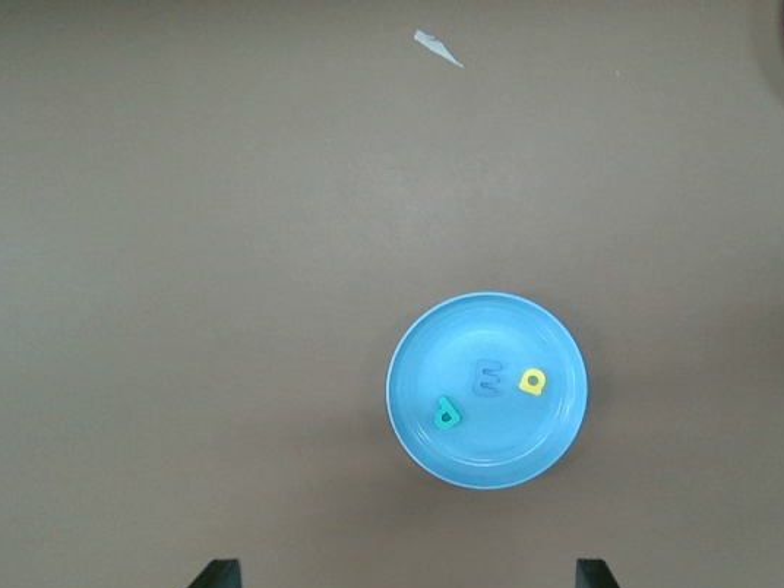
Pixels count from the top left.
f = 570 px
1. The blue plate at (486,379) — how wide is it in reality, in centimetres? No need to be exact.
Somewhere near 20 cm.
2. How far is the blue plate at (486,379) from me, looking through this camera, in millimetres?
It's roughly 569 mm from the lens.
